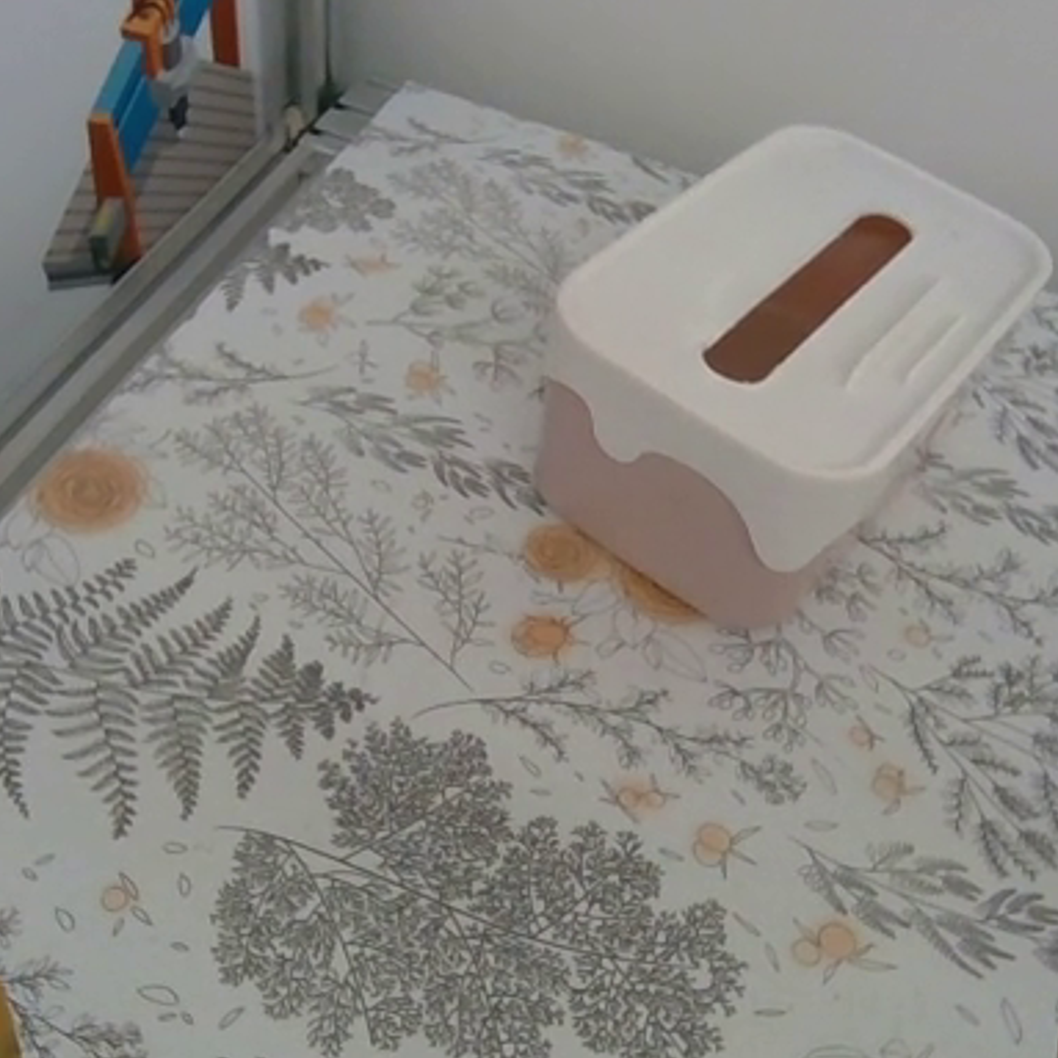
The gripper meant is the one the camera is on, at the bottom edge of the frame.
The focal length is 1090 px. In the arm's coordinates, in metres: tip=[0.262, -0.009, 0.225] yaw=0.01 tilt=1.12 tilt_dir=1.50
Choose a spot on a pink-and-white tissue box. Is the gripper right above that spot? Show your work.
Pink-and-white tissue box: at (794, 354)
Going straight down, the gripper lands: below the picture
Offset right in the picture ~ 0.111 m
Offset up in the picture ~ 0.266 m
Picture right, in the arm's axes = (cos(yaw), sin(yaw)) = (cos(0.01), sin(0.01)) = (1.000, 0.010)
Picture up, in the arm's axes = (-sin(yaw), cos(yaw)) = (-0.010, 1.000)
Move = offset right * picture right + offset up * picture up = 0.111 * (1.000, 0.010) + 0.266 * (-0.010, 1.000) = (0.108, 0.267) m
Goal = tip + move = (0.262, -0.009) + (0.108, 0.267) = (0.370, 0.258) m
Length of the move = sqrt(0.108**2 + 0.267**2) = 0.288 m
Lined up (within 0.02 m)? 0.288 >= 0.02, so no
